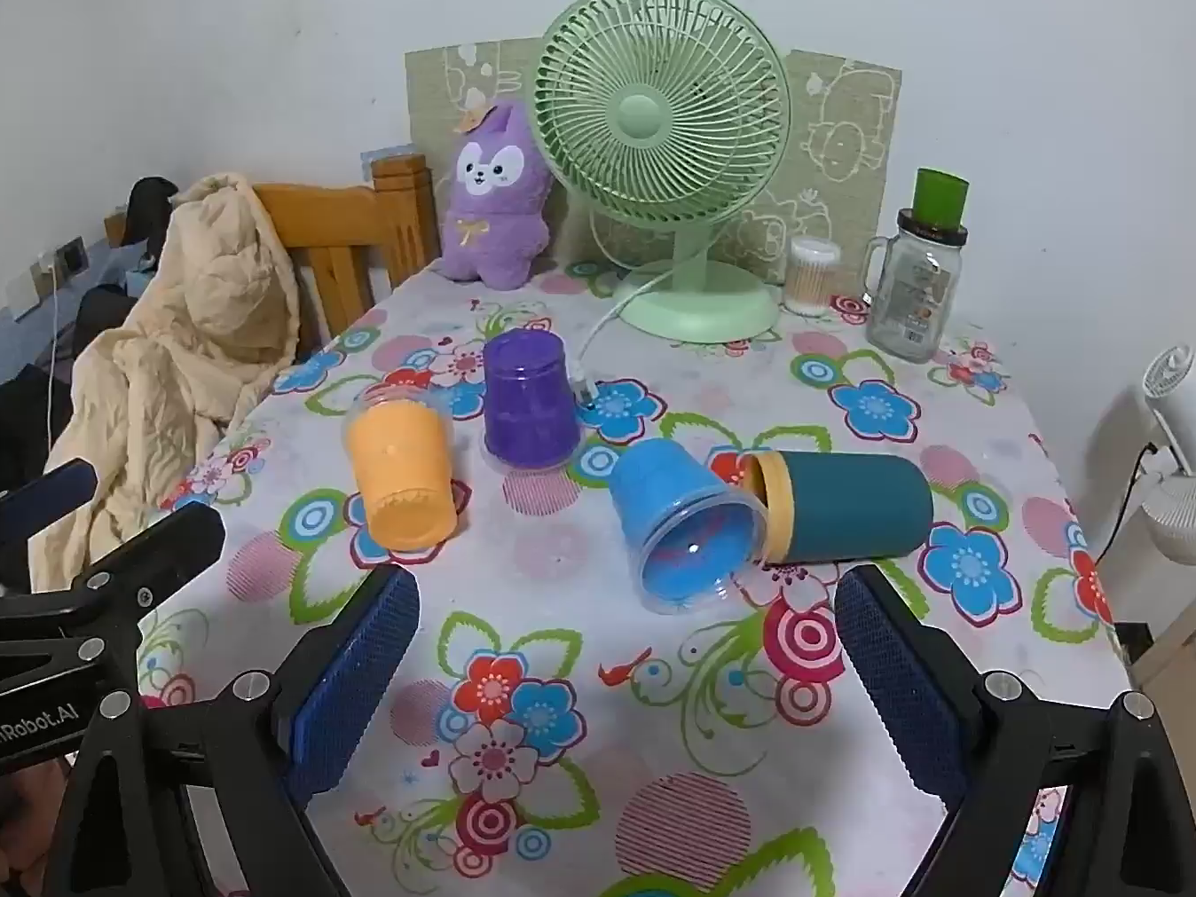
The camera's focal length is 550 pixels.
Question: If a bug swapped left and right in a detector, which object would it wrongly call the right one, the green desk fan or the orange cup near (x=405, y=478)?
Answer: the orange cup

Question: In an unmirrored copy of the camera image, which side of the green desk fan would the orange cup near (x=405, y=478) appear on: right or left?
Answer: left

